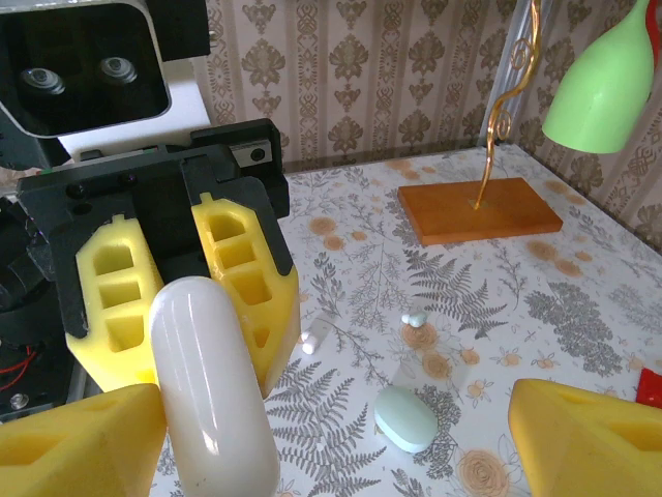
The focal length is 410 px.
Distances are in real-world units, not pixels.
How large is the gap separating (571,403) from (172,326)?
87 millimetres

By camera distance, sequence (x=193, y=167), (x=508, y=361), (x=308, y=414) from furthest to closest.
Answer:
1. (x=508, y=361)
2. (x=308, y=414)
3. (x=193, y=167)

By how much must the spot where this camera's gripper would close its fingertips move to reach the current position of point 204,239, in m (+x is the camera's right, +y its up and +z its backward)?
(-0.043, 0.038, -0.037)

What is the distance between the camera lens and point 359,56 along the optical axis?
0.670 meters

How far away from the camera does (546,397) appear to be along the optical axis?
0.262 feet

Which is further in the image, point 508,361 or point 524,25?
point 524,25

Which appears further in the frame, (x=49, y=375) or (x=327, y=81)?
(x=327, y=81)

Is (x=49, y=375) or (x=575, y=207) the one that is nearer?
(x=49, y=375)

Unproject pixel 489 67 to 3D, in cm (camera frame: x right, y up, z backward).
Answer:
(29.4, 34.0, -75.6)

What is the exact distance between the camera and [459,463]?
0.346 metres

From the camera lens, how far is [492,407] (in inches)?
15.13

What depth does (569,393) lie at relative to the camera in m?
0.081

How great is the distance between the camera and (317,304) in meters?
0.474

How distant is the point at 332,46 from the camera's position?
2.120 ft

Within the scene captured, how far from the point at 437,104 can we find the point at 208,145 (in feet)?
2.293

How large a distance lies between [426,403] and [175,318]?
13.52 inches

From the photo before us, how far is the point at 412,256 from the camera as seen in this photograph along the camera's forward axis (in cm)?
54.0

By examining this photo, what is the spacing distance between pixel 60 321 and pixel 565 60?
817mm

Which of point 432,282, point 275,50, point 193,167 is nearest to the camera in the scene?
point 193,167

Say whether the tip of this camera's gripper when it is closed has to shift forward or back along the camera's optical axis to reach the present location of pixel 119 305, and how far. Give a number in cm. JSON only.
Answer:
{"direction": "forward", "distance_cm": 2.2}

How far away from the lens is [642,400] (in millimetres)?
385

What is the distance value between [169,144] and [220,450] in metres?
0.124

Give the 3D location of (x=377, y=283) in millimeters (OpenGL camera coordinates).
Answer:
(53, -43, -502)

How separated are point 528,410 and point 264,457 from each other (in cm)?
5.9

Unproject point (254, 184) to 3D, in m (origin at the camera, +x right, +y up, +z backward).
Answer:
(-0.028, 0.022, -0.144)

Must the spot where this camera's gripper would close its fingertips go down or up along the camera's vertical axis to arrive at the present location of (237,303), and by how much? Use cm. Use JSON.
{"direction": "up", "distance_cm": 1.9}

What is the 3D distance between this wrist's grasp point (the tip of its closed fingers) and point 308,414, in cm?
30.7
